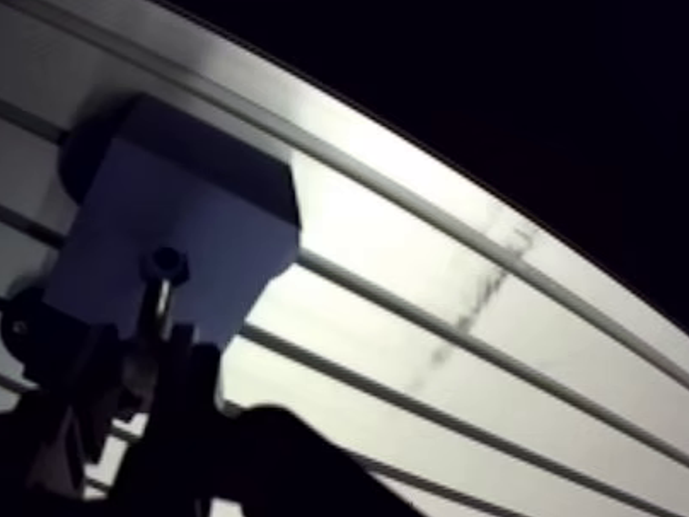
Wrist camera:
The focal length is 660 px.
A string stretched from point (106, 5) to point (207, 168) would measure 9.2 centimeters.
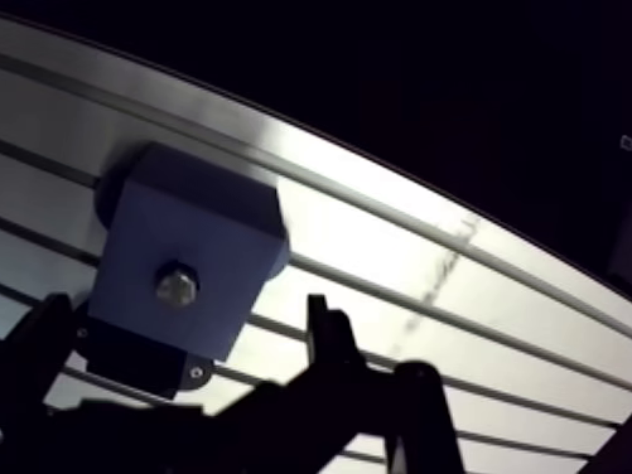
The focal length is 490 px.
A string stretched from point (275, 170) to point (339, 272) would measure 8.0 centimeters.
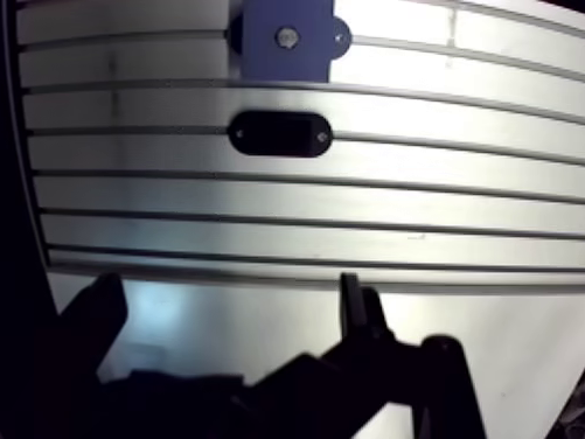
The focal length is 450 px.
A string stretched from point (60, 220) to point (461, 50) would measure 49.9 centimeters.
